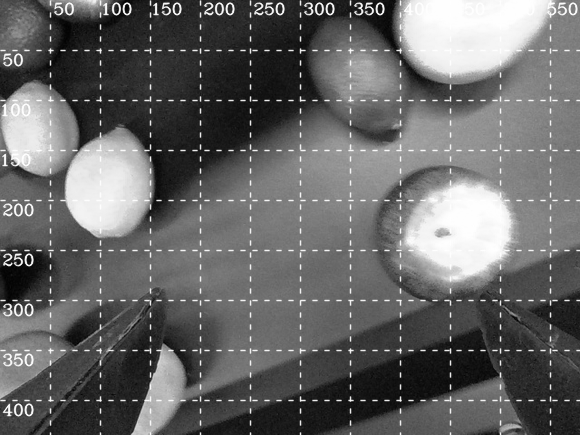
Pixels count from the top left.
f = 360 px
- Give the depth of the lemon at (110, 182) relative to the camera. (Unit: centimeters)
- About 27.3 cm.
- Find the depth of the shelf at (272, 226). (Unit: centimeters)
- Approximately 29.1 cm.
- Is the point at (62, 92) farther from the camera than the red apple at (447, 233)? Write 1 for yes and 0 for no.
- 1
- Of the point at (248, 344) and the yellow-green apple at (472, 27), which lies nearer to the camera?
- The yellow-green apple at (472, 27) is closest.
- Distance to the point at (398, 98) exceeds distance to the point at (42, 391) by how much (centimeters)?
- Estimated 15.7 cm.
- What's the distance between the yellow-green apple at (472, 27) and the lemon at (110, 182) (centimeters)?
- 25.8 cm
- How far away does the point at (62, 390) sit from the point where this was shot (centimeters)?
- 6.2 cm.
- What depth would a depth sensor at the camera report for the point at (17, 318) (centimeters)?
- That's 38.0 cm.
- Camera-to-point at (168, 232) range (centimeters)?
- About 32.2 cm.
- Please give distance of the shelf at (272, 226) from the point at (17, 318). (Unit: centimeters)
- They're about 30.6 cm apart.
